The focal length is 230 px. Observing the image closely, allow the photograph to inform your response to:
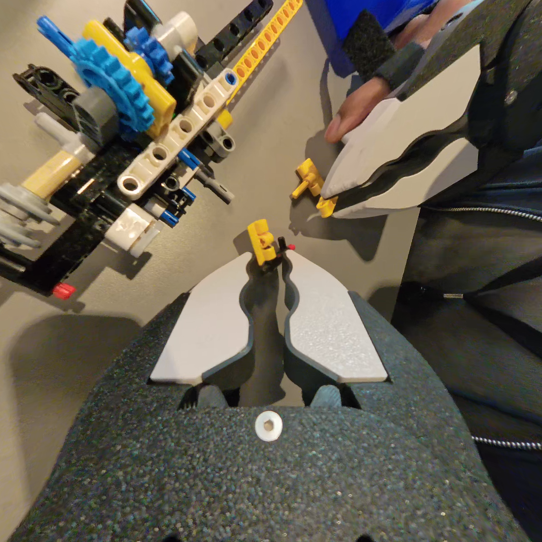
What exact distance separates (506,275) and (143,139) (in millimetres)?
293

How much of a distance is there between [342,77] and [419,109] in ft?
0.39

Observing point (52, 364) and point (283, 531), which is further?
point (52, 364)

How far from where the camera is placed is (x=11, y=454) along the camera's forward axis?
0.09 meters

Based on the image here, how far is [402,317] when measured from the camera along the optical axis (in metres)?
0.25

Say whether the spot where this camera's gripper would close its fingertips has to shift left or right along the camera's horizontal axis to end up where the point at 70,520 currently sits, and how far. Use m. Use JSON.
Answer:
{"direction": "left", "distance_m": 0.033}

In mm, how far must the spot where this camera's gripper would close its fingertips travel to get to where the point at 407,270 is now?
199

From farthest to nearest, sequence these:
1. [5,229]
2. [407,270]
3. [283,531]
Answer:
[407,270] → [5,229] → [283,531]

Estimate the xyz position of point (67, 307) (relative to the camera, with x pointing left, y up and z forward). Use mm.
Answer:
(89, -16, 99)

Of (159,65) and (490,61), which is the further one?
(490,61)

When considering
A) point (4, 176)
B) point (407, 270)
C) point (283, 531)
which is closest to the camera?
point (283, 531)

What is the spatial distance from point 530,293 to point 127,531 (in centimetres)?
28.5

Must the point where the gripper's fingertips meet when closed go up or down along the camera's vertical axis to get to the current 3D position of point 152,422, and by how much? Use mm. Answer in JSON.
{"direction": "down", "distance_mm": 46}

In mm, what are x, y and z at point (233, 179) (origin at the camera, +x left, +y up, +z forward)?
(24, 57, 141)

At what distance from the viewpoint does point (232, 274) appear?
106 mm

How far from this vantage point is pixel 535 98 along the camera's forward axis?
0.12m

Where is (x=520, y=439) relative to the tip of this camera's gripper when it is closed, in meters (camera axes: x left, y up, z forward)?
(-0.181, -0.132, 0.021)

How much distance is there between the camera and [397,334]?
0.08 metres

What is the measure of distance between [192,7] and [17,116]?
0.361 ft

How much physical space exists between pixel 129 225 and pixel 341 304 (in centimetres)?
8.2

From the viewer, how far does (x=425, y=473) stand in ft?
0.14

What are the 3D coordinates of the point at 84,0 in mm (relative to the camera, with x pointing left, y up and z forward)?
(84, 122, 103)

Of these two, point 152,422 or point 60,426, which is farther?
point 60,426

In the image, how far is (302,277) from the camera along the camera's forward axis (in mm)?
103

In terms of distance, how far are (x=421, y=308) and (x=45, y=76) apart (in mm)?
306

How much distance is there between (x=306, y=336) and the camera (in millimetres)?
75

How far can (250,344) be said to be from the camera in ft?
0.24
